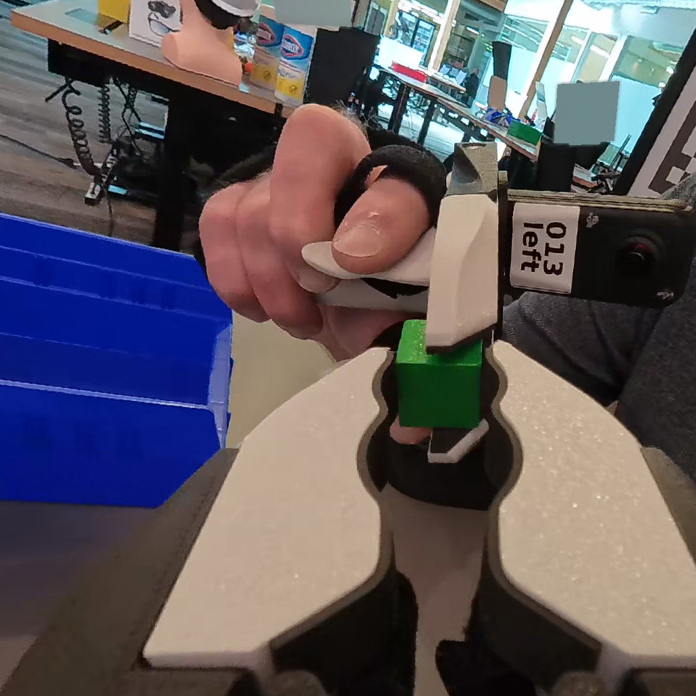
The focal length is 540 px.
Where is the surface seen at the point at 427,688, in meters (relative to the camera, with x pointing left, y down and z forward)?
(-0.051, 0.213, 0.316)

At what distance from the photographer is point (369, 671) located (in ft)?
1.004

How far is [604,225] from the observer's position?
0.222 m

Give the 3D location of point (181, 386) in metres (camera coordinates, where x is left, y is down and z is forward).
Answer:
(0.141, 0.039, 0.519)

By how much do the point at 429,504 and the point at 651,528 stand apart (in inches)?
16.10

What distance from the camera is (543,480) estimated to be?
0.264 ft

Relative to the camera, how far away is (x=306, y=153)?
18.4 cm

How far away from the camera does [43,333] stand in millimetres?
522

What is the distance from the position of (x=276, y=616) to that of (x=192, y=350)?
0.498 m

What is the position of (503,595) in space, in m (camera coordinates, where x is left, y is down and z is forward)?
(-0.020, 0.032, 0.064)

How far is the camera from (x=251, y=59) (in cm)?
181.4

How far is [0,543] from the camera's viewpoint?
34.8cm

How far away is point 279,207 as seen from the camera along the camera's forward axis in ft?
0.614

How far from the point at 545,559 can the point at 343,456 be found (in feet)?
0.123

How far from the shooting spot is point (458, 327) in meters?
0.119
